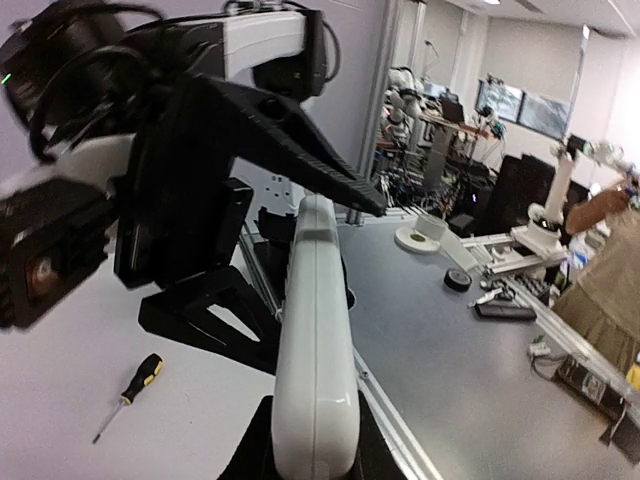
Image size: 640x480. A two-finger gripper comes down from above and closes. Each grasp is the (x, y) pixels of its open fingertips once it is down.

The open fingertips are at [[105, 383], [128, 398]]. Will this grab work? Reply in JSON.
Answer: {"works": false, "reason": "finger_hits_object"}

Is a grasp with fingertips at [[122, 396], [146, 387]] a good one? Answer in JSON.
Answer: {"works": false, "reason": "finger_hits_object"}

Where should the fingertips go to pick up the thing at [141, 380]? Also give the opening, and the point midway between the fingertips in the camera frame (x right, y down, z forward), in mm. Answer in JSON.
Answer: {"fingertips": [[132, 373], [154, 388]], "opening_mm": 44, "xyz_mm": [-228, 199, 397]}

